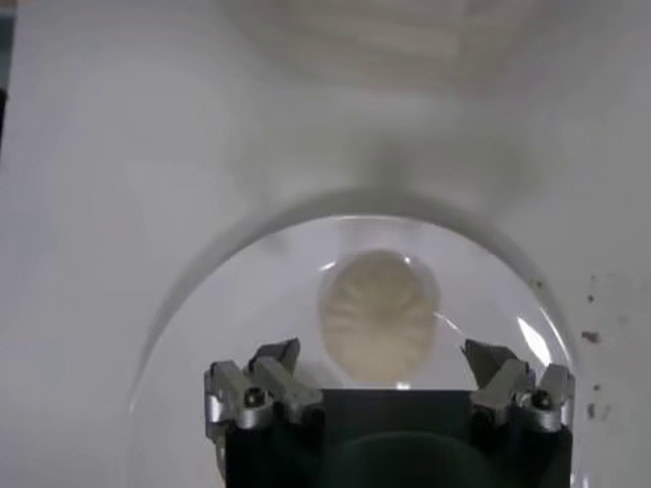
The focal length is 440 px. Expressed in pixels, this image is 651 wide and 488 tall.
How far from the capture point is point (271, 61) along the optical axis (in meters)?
0.334

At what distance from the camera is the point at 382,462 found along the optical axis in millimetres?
123

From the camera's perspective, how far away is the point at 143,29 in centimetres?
33.7

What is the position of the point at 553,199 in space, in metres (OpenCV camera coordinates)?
(0.179, -0.035, 0.325)

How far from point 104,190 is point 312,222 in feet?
0.501

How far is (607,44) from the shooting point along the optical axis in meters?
0.337

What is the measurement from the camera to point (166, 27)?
13.27 inches

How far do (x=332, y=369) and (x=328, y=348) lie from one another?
0.050 feet

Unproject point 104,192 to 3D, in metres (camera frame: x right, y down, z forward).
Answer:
(-0.158, -0.036, 0.325)

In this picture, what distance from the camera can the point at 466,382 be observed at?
12.15 inches

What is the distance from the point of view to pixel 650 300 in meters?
0.317

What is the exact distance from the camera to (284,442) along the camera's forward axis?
13.6cm

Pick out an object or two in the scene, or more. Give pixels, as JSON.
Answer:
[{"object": "plate", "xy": [196, 370]}]

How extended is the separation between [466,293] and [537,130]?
0.470 feet

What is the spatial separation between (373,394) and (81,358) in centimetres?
24.2
